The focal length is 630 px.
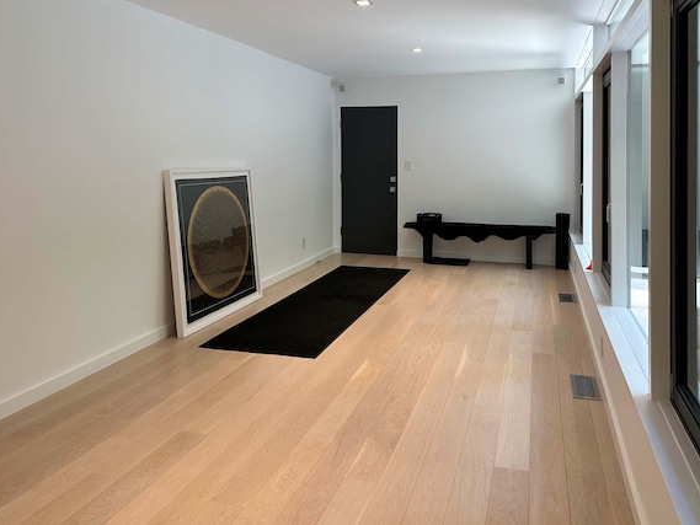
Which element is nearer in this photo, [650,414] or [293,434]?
[650,414]

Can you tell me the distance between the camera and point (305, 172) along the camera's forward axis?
7250mm

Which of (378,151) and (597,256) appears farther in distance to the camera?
(378,151)

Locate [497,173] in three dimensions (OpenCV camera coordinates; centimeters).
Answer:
(179, -108, 765)

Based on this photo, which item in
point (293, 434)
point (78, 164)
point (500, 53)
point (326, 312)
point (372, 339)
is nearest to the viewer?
point (293, 434)

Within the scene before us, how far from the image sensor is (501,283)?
21.2 ft

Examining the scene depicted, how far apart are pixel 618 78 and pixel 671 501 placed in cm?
295

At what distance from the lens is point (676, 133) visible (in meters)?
2.11

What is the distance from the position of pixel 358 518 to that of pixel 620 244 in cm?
245

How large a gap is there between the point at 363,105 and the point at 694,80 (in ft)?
20.5

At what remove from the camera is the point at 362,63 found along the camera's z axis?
22.3ft

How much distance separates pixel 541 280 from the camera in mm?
6586

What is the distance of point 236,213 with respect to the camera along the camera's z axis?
537 cm

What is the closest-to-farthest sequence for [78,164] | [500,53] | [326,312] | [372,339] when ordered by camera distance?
[78,164] < [372,339] < [326,312] < [500,53]

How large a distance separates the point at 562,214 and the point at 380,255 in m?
2.35

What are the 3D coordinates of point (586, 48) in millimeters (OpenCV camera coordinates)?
(2211, -2003, 5866)

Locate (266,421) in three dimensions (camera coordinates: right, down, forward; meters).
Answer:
(-0.40, 0.77, 3.07)

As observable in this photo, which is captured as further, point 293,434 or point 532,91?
point 532,91

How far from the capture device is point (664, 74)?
217 cm

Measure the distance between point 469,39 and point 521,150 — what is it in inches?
93.5

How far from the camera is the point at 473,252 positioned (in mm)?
7884

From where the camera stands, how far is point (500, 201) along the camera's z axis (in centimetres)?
769

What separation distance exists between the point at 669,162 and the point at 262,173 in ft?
14.5
